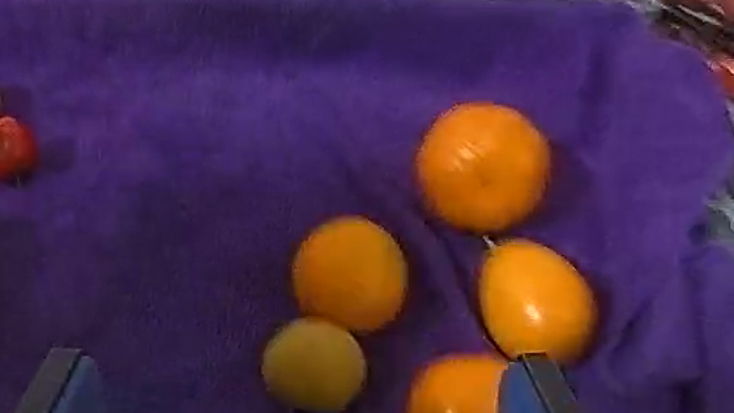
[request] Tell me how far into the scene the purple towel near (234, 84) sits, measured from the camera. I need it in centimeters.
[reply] About 32.3 cm.
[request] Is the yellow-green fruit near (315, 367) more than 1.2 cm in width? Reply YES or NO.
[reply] YES
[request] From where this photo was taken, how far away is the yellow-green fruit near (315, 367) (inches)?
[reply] Around 8.5 in.
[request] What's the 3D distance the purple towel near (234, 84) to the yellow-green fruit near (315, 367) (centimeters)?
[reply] Somewhere around 14.2 cm.
